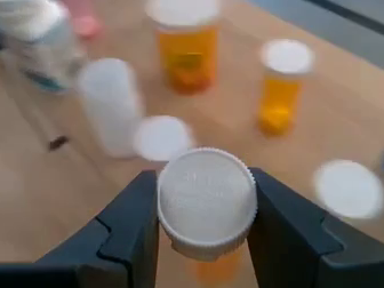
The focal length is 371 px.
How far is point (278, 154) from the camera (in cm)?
23.6
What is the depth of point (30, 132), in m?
0.459
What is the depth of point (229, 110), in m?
0.261
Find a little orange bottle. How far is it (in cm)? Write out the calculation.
Position in the image: (206, 206)
Edge pixels: (168, 236), (255, 192)
Apparent size = √((255 - 168)² + (236 - 192)²) = 97 px
Real size ≈ 2.4 cm
Depth = focal length × real size / apparent size = 371 × 2.4 / 97 = 9.2 cm
